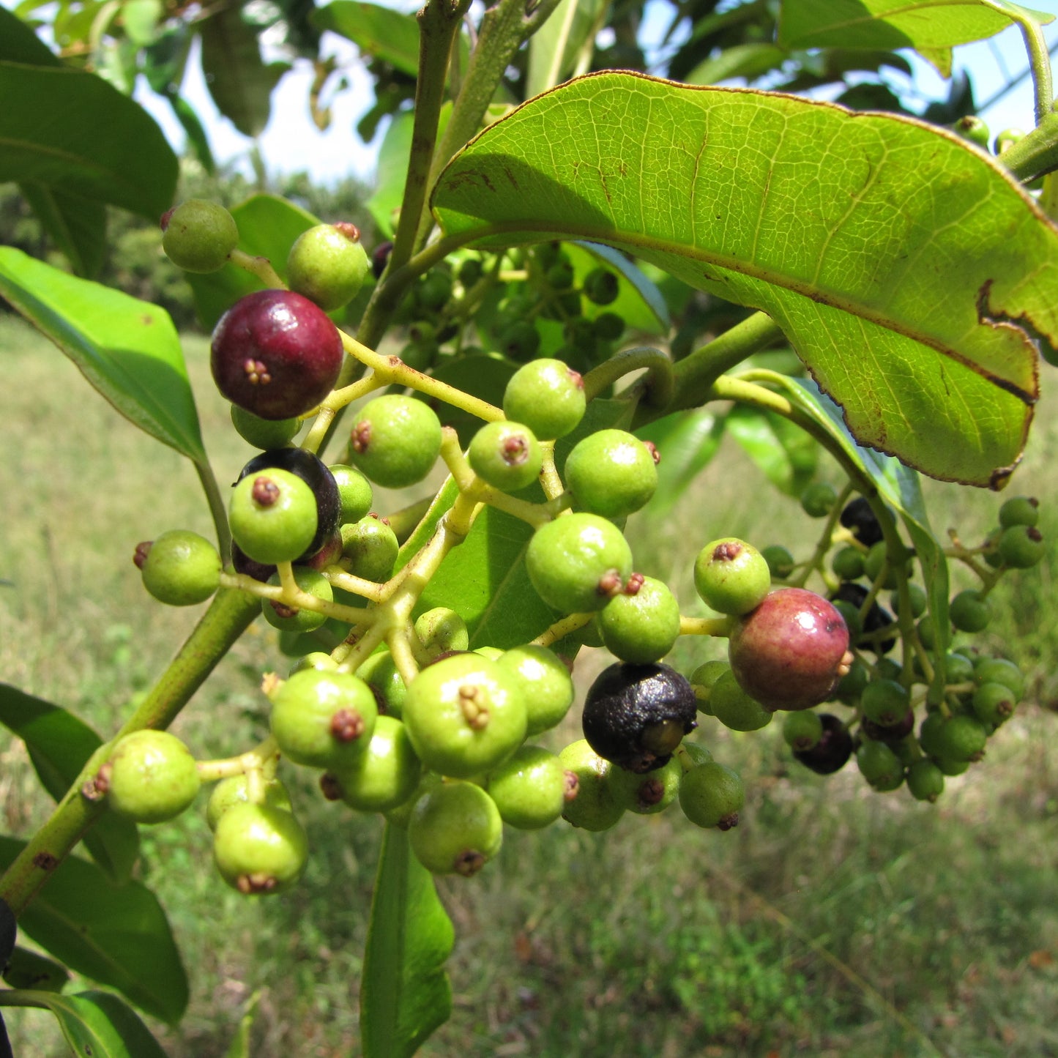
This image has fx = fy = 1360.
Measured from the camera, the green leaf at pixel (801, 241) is 11.0 cm away.
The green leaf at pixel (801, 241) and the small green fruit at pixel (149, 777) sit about 6.6 cm from each other.
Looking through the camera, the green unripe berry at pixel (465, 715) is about 9.5 cm away.
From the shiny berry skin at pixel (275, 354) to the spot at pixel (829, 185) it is 4.4 cm.
